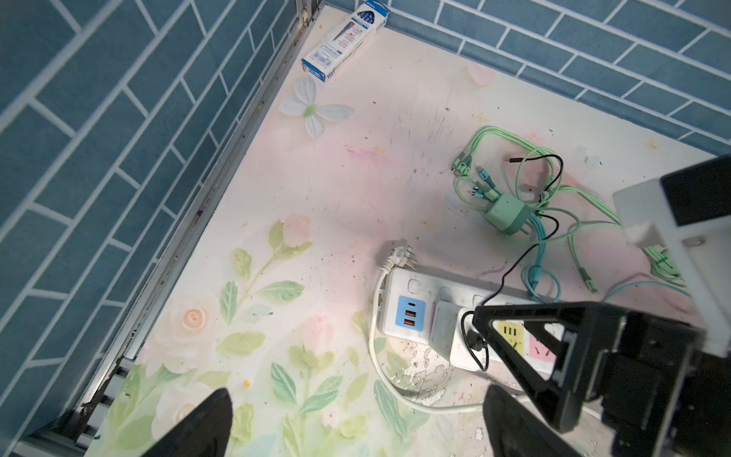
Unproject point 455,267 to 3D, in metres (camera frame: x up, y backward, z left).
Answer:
(-0.025, -0.365, -0.143)

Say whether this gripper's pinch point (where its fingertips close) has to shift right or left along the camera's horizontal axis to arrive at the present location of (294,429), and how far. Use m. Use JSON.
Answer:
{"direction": "left", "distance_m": 0.069}

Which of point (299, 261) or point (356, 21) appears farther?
point (356, 21)

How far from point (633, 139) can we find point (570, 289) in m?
0.327

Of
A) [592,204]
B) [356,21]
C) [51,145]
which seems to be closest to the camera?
[51,145]

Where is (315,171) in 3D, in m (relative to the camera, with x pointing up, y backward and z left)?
(0.109, -0.383, 0.061)

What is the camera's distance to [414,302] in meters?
0.314

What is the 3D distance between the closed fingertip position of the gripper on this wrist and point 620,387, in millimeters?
129

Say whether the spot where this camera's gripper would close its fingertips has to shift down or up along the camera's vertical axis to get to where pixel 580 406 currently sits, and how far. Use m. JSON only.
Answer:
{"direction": "down", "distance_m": 0.023}

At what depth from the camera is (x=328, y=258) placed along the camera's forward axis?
34.9 centimetres

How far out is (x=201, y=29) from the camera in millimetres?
308

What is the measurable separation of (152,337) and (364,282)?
0.858 feet

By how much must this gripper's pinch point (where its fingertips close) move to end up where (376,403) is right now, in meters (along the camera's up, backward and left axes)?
(-0.120, -0.213, -0.026)

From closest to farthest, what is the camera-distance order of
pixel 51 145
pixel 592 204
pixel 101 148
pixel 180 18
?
pixel 51 145 < pixel 101 148 < pixel 180 18 < pixel 592 204

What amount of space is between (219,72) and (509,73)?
0.531 m

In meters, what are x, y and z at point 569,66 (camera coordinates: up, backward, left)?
(0.316, -0.473, -0.395)

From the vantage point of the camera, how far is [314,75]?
432mm

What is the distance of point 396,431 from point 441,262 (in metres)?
0.205

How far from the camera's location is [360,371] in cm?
31.5

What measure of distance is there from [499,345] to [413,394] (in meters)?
0.175

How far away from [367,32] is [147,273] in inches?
19.88

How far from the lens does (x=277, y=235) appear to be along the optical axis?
13.82 inches

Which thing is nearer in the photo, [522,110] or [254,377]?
[254,377]

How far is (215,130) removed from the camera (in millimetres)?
393

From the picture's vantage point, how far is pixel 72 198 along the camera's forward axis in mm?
235

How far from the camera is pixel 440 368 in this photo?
12.81 inches

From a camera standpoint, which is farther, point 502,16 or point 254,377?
point 502,16
